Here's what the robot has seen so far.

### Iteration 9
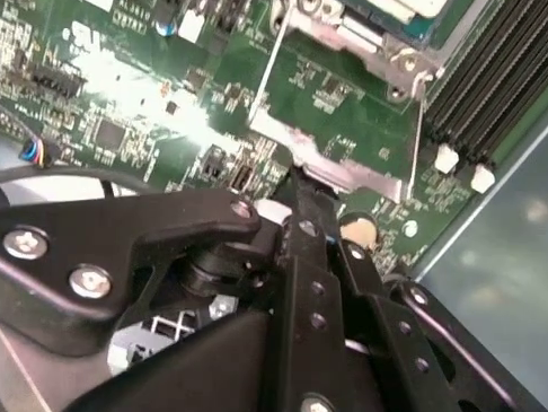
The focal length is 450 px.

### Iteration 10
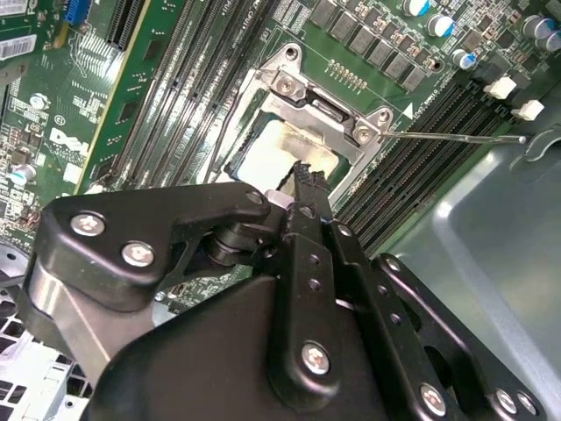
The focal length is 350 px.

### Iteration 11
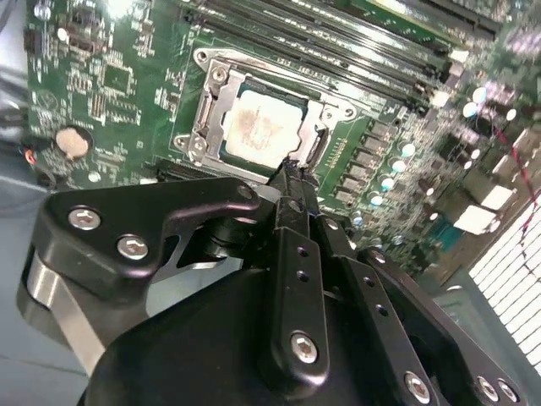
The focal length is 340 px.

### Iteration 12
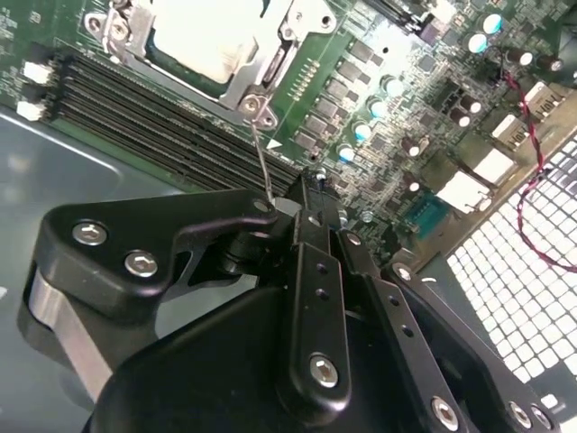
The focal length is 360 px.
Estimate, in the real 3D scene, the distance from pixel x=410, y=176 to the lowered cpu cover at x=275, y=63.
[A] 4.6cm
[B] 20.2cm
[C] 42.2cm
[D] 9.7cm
D
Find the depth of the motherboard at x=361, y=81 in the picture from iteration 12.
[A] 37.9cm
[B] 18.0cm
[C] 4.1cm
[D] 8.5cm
B
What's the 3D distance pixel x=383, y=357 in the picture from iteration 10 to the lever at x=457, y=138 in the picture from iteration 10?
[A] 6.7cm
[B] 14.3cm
B
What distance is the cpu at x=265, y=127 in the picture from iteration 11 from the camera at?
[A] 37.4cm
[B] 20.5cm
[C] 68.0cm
B
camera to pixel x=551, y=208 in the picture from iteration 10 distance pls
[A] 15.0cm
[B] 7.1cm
A
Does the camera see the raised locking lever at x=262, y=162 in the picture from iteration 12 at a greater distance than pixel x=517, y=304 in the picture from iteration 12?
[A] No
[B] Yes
B
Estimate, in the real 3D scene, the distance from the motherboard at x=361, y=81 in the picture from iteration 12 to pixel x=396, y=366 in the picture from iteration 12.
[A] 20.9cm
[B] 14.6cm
B
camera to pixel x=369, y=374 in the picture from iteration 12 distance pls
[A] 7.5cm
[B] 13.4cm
A
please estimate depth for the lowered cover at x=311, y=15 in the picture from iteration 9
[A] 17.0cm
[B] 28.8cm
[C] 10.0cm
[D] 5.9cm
A
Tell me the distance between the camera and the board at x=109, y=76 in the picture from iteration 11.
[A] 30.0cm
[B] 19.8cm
B
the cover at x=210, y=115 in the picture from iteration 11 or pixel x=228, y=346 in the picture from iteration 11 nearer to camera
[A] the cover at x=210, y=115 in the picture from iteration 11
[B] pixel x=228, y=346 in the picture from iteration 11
B
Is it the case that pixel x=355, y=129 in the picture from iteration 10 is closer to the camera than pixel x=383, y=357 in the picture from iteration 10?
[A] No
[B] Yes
A
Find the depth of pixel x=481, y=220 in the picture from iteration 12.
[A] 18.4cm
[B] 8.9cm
A
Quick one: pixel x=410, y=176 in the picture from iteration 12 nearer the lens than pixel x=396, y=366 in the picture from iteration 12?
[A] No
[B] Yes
A
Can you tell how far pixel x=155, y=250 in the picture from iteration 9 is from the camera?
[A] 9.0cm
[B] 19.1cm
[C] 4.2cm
A
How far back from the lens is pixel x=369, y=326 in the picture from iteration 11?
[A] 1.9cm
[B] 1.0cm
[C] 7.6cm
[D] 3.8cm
C
